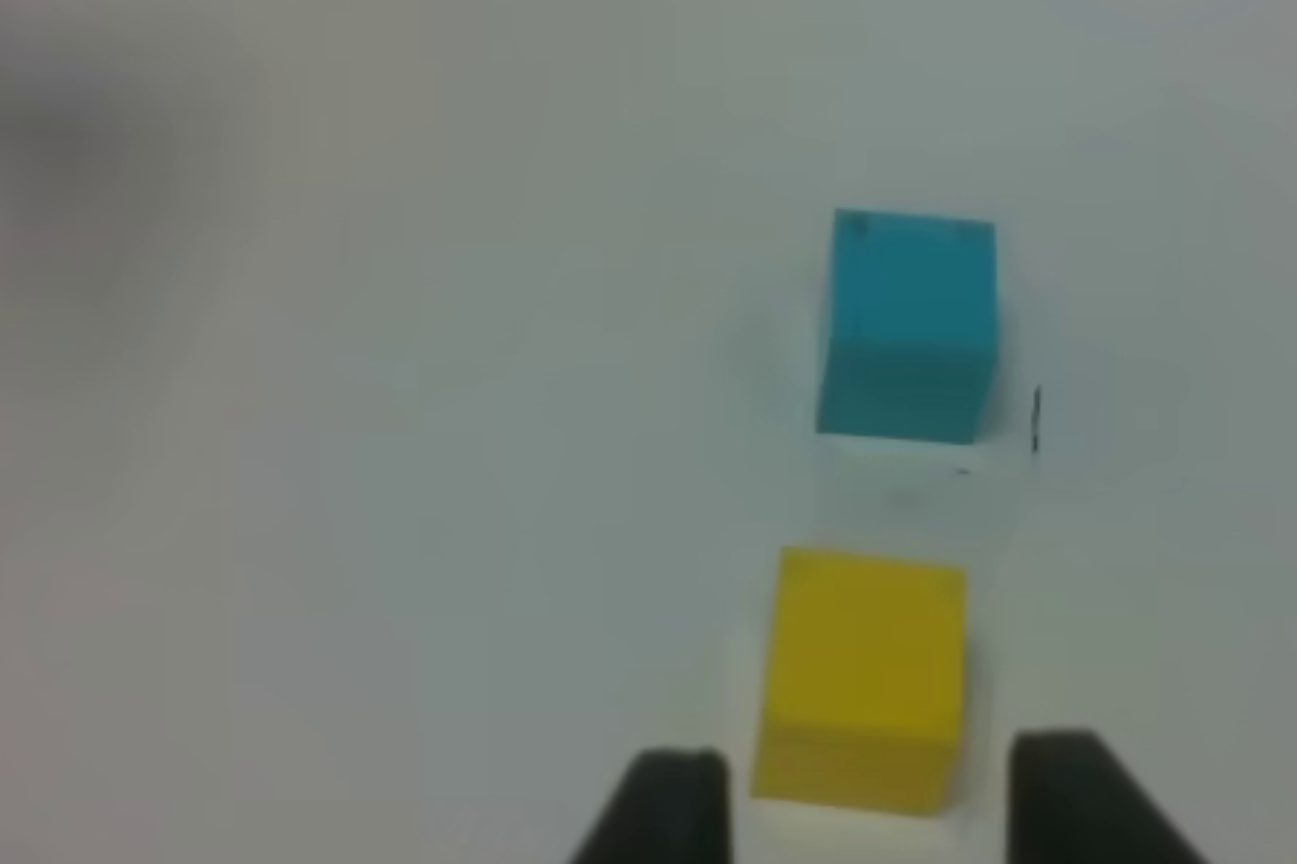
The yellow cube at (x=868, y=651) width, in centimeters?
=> Close to 4.0 centimeters.
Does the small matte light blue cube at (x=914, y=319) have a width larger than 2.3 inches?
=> No
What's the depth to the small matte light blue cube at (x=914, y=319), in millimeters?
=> Roughly 410 millimeters.
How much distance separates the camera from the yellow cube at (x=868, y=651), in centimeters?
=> 35.8 centimeters, roughly.
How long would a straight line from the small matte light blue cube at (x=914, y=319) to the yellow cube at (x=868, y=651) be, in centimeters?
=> Best guess: 8.9 centimeters.
